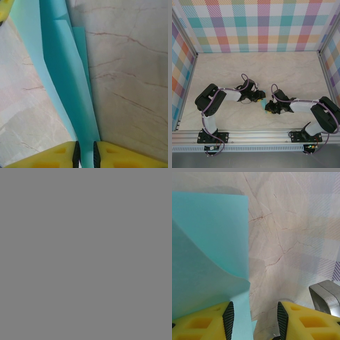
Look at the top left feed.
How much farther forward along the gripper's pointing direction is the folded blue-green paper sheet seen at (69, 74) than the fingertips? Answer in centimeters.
0.8 cm
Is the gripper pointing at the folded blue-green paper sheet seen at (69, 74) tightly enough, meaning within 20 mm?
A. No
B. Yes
A
